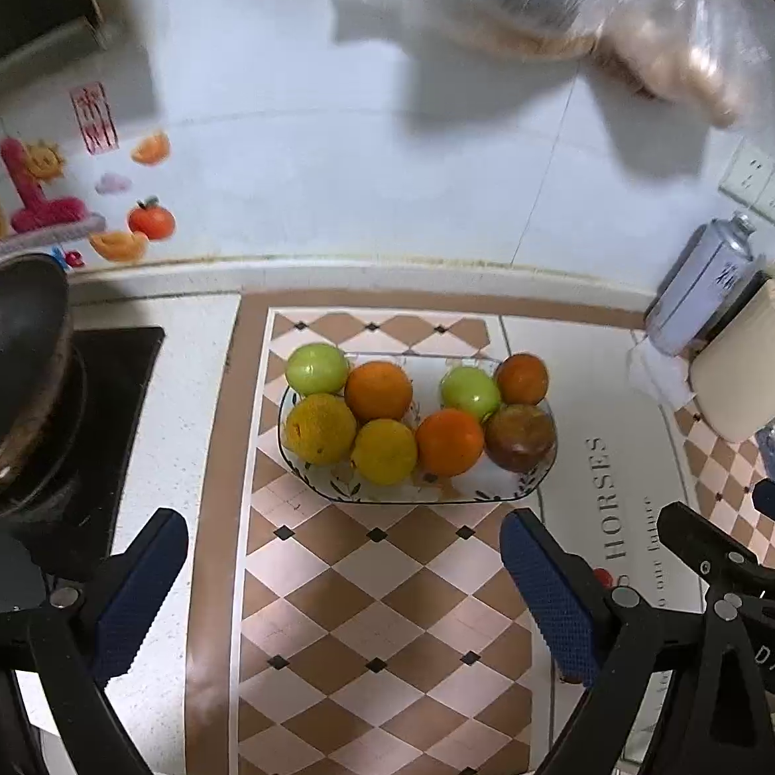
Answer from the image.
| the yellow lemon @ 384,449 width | 5 centimeters |
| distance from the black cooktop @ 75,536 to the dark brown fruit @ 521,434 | 44 centimeters |
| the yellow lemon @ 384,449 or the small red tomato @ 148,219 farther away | the small red tomato |
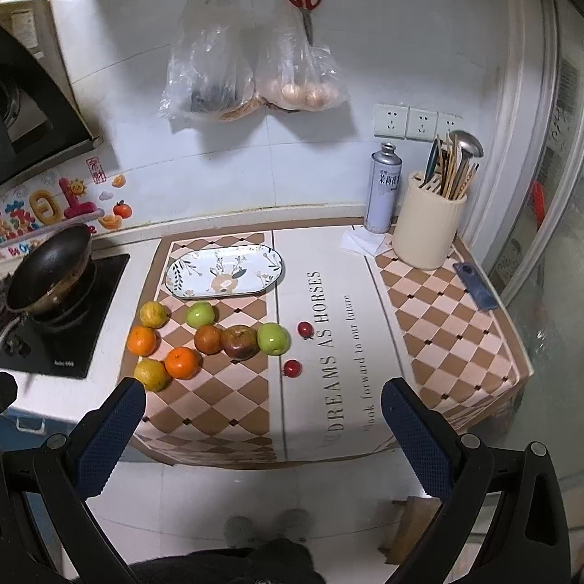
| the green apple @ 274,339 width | 6 centimeters |
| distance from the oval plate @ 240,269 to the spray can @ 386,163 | 43 centimeters |
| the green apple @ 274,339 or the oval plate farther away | the oval plate |
